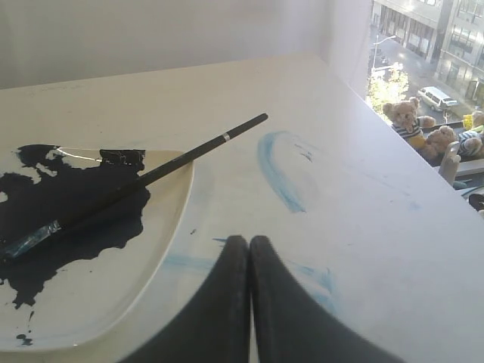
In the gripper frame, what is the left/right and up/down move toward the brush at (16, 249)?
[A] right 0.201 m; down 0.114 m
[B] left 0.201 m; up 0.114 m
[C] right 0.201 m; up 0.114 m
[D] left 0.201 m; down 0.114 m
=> D
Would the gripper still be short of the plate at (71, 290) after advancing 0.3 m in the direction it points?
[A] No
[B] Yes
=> A
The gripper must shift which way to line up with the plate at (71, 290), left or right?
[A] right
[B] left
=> B
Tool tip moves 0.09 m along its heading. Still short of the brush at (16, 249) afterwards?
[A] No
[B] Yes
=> B
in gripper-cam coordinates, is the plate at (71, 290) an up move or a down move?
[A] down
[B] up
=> A
